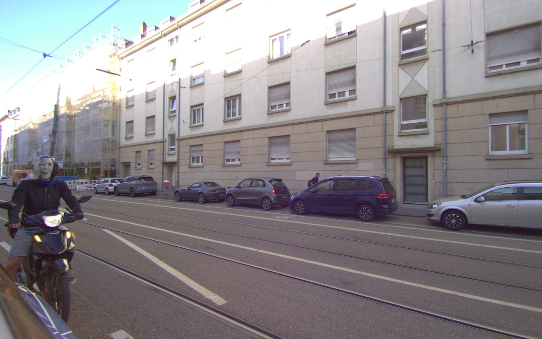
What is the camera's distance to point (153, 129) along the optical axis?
27.4 metres

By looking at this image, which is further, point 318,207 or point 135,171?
point 135,171

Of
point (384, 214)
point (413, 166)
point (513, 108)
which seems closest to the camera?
point (384, 214)

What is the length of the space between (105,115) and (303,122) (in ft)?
84.6

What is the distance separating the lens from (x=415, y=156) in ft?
43.6

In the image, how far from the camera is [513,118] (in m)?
10.9

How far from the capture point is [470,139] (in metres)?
11.6

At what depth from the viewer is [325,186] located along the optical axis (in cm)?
1285

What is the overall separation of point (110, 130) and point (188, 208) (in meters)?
21.5

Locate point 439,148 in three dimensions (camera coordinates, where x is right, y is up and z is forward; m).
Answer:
(7.37, 0.84, 12.00)

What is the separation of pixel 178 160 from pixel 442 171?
1940cm

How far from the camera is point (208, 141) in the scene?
861 inches

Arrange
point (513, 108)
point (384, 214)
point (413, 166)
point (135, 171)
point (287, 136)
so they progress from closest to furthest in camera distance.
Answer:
point (384, 214) → point (513, 108) → point (413, 166) → point (287, 136) → point (135, 171)

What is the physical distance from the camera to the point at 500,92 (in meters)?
11.0

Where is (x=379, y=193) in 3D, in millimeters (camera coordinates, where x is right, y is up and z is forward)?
(4024, -847, 10044)

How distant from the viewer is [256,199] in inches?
539

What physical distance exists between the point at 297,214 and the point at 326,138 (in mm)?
5534

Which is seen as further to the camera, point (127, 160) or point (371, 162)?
point (127, 160)

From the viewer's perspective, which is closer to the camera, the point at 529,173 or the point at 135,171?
the point at 529,173

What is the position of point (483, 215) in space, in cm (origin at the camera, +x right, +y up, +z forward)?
(633, -133, 821)

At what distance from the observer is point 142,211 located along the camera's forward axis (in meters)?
12.1

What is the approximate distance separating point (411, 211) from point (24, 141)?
6225 cm

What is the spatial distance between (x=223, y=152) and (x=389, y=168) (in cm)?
1171
